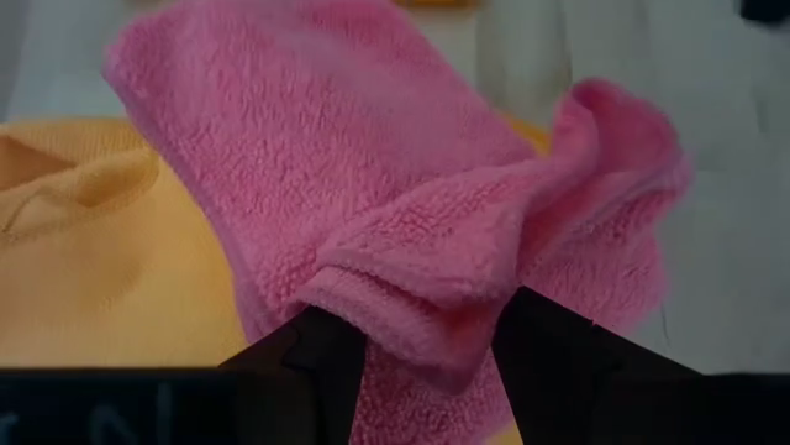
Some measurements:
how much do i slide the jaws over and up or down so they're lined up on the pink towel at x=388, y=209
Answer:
Left by 0.013 metres, then up by 0.022 metres.
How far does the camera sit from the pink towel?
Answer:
Roughly 0.111 metres.
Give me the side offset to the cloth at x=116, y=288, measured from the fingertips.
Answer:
Left by 0.121 metres.
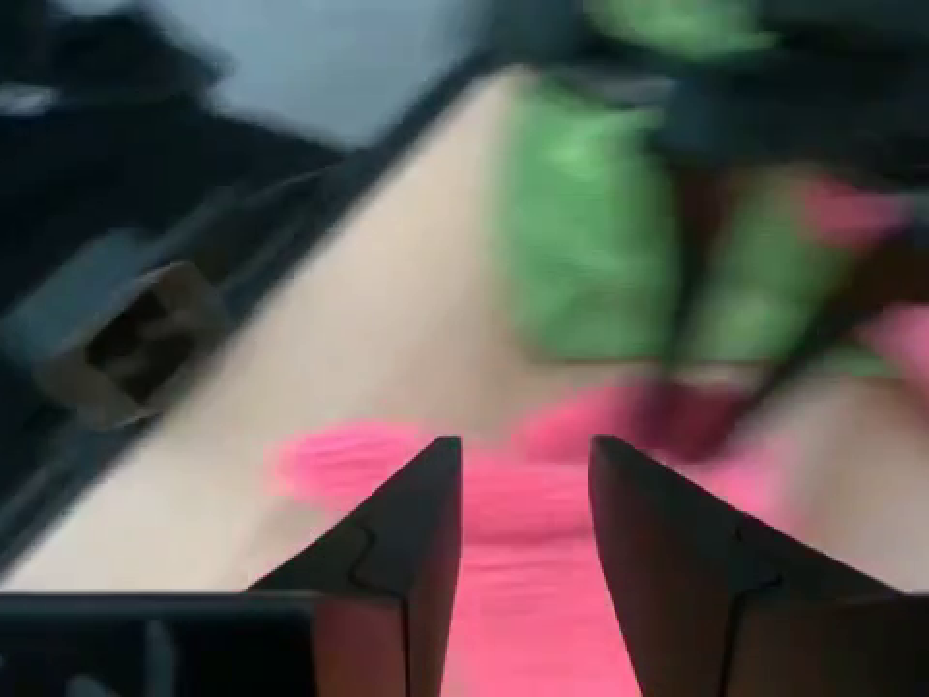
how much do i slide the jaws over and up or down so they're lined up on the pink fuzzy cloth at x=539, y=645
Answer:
Right by 0.008 metres, then down by 0.089 metres.
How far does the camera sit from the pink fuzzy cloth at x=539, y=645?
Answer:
Roughly 0.183 metres.
